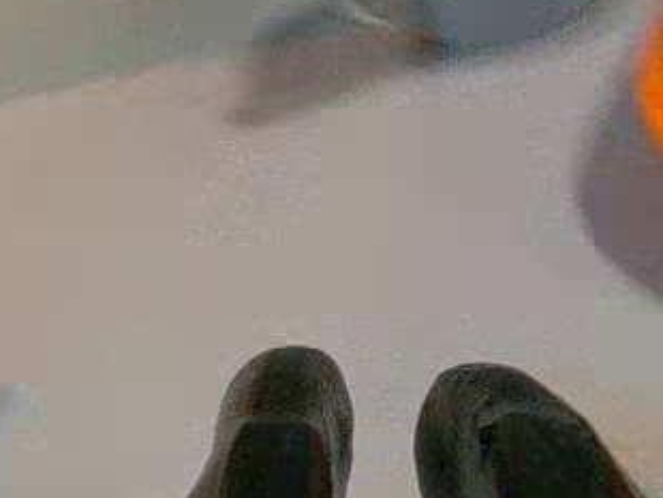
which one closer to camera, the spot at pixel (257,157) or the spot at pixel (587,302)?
the spot at pixel (587,302)
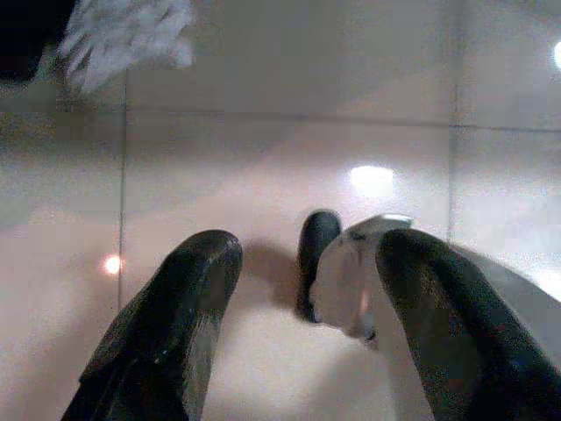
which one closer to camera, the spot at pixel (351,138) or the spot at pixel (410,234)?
the spot at pixel (410,234)
